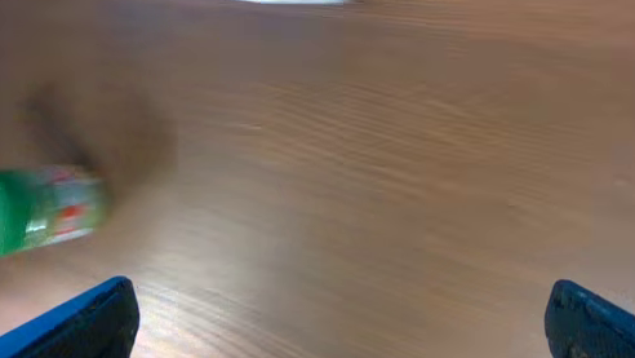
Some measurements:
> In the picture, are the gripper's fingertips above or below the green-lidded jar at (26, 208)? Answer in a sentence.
The gripper's fingertips appear below the green-lidded jar at (26, 208) in the picture.
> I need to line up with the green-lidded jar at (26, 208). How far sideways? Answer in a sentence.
The lateral shift required before the jaws line up with the green-lidded jar at (26, 208) is 24.0 centimeters to the left.
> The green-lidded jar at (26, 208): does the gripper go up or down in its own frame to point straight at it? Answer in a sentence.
For pointing at the green-lidded jar at (26, 208), the required vertical shift in the gripper's own frame is down.
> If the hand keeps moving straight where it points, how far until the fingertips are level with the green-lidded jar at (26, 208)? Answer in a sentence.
Along the gripper's pointing direction, the green-lidded jar at (26, 208) lies ahead of the fingertips by 19.5 centimeters.
